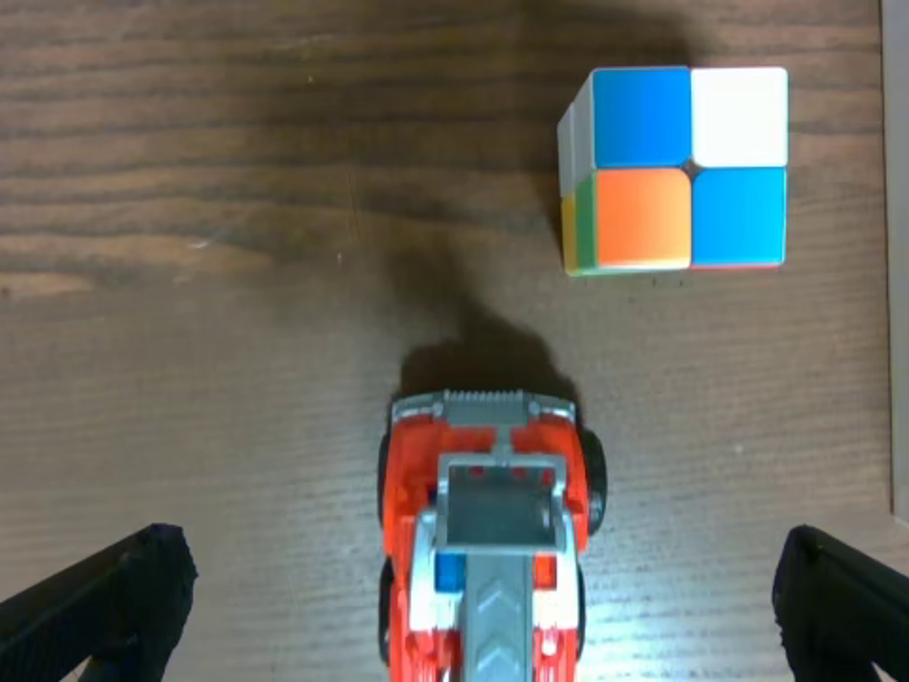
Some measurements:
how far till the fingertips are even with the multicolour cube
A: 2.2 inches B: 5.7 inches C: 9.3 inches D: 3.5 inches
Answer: D
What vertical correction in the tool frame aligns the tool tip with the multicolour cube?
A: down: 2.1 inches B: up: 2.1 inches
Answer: B
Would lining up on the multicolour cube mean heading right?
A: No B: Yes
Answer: B
